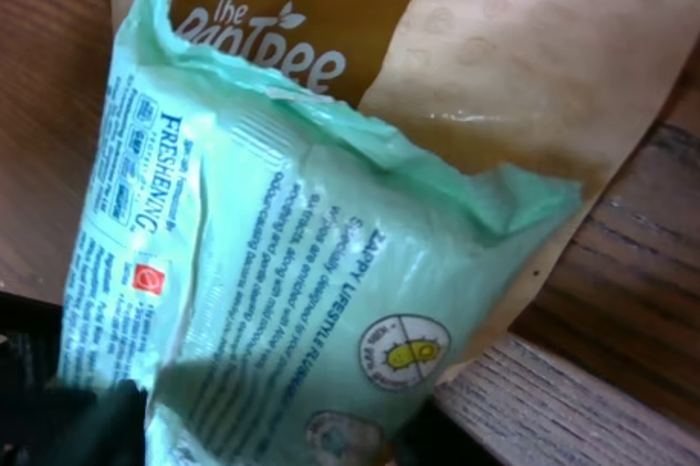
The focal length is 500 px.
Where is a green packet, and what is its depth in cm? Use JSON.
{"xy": [298, 258], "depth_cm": 7.8}
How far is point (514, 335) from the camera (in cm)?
10.9
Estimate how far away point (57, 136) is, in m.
0.229
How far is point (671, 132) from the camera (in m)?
0.086
